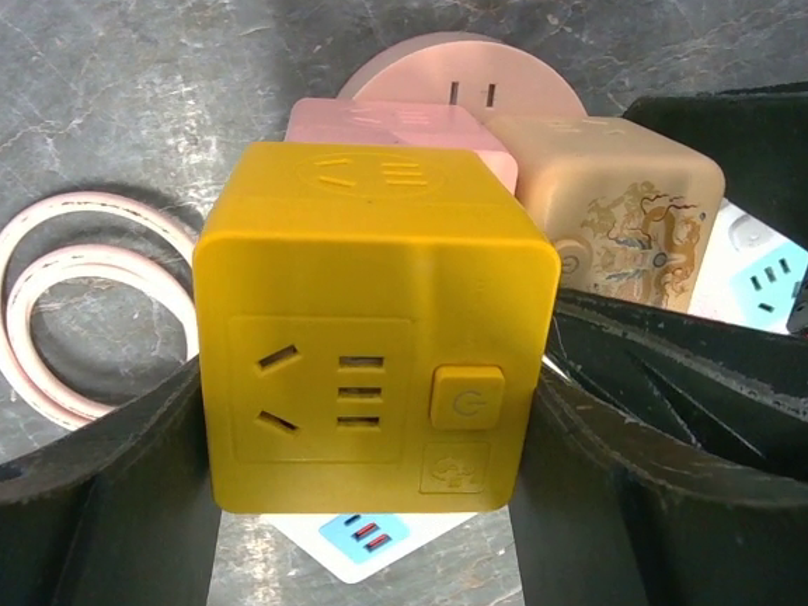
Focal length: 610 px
The width across the yellow cube plug near column 379, row 261 works out to 6 centimeters.
Depth-wise, of the yellow cube plug near column 379, row 261 and the pink block, the nearer is the yellow cube plug.
